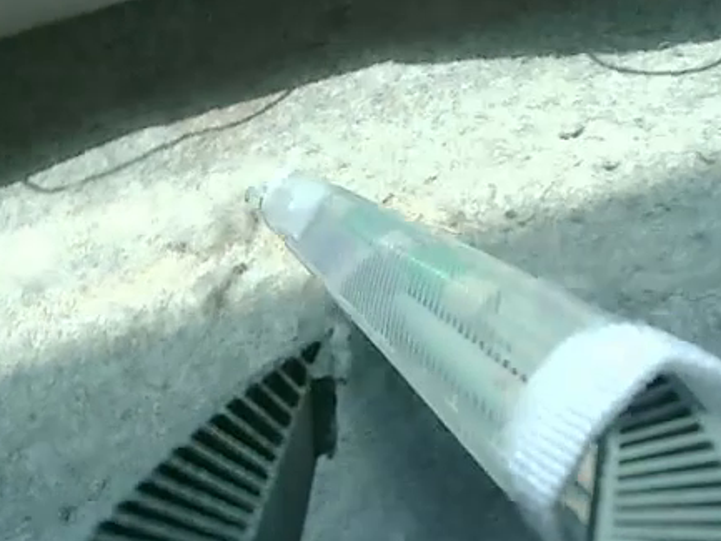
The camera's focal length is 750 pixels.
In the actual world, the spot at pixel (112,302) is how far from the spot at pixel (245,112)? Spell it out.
Thirteen centimetres.

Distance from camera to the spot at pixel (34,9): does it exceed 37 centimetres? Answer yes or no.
Yes.

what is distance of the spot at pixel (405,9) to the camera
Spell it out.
Forty-three centimetres.

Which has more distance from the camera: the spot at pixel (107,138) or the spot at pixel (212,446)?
The spot at pixel (107,138).

